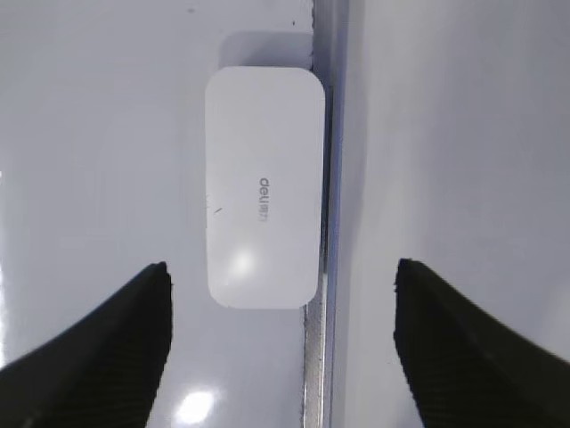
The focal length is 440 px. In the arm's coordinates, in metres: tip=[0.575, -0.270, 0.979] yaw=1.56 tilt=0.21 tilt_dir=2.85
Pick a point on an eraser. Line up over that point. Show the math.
Eraser: at (263, 209)
Spot straight below the gripper: (265, 194)
Gap right in the image ≈ -0.002 m
Gap up in the image ≈ -0.009 m
Image right, in the arm's axes = (cos(yaw), sin(yaw)) = (cos(1.56), sin(1.56)) = (0.011, 1.000)
Image up, in the arm's axes = (-sin(yaw), cos(yaw)) = (-1.000, 0.011)
Move = gap right × image right + gap up × image up = -0.002 × (0.011, 1.000) + (-0.009) × (-1.000, 0.011) = (0.009, -0.002) m
Goal = tip + move = (0.575, -0.270) + (0.009, -0.002) = (0.584, -0.272) m
Length of the move = √(0.009² + (-0.002)²) = 0.009 m
Lined up before moving (within 0.02 m)? 0.009 < 0.02, so yes
